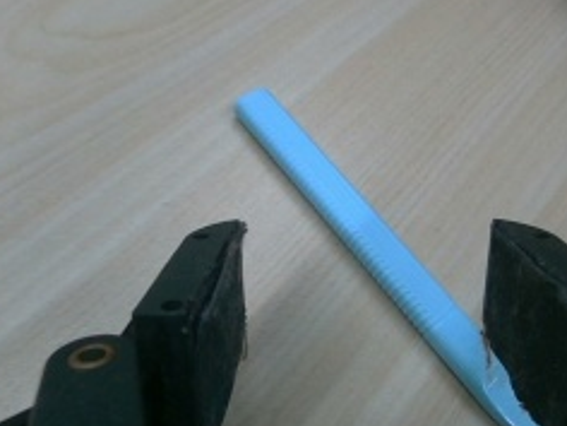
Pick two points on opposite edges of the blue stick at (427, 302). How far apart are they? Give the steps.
True size ≈ 1.2 cm
Edge pixels: (410, 318), (444, 289)
Apparent size = √((444 − 410)² + (318 − 289)²) = 45 px
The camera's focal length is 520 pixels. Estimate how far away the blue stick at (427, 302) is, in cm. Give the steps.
Depth = focal length × true size / apparent size = 520 × 1.2 / 45 = 13.9 cm
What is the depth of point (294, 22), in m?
0.18
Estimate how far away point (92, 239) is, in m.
0.13
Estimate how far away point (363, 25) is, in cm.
18.7
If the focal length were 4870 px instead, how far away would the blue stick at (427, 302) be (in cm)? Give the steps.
Depth = focal length × true size / apparent size = 4870 × 1.2 / 45 = 129.9 cm
